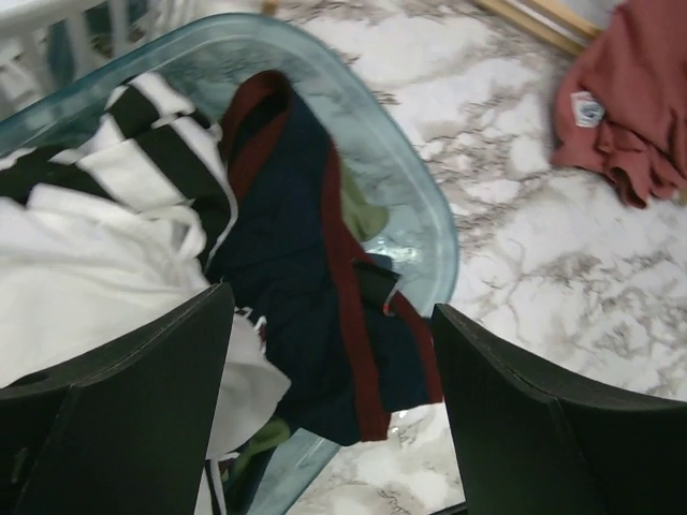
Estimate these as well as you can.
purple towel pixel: Not visible
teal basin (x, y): 429,204
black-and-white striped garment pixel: 150,162
